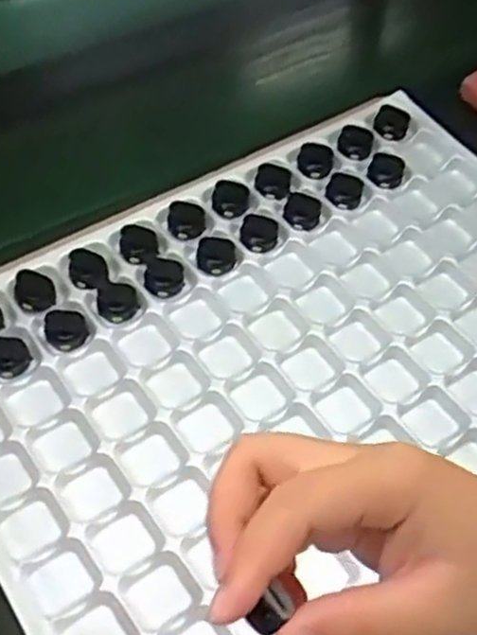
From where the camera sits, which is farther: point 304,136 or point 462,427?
point 304,136

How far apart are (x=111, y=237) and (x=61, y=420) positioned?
16.8cm

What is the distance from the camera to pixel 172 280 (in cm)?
59.2

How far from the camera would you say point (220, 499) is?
0.262 metres

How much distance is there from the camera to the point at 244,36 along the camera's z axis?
3.302ft

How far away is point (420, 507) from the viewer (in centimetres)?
24.0

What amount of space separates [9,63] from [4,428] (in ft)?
2.058

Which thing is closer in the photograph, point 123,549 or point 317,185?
point 123,549

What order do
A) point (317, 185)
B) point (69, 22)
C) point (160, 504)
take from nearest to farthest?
point (160, 504) → point (317, 185) → point (69, 22)

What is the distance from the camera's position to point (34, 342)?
1.830ft

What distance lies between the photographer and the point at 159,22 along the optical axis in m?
0.973

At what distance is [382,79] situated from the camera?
104.6cm

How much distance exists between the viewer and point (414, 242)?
631mm

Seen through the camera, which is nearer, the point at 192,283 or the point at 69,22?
the point at 192,283

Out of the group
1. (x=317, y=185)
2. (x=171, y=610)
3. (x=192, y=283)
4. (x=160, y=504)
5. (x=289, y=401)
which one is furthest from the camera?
(x=317, y=185)

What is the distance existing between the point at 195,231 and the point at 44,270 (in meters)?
0.125

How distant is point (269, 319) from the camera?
1.898ft

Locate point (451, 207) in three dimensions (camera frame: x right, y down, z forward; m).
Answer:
(0.179, -0.090, 0.652)

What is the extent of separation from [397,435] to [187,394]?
0.495 feet

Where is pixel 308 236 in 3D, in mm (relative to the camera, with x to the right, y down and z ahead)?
(57, -65, 635)

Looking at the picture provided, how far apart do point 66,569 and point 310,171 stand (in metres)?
0.390

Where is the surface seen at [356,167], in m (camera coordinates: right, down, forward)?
(0.102, -0.129, 0.678)

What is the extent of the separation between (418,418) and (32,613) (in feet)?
0.942
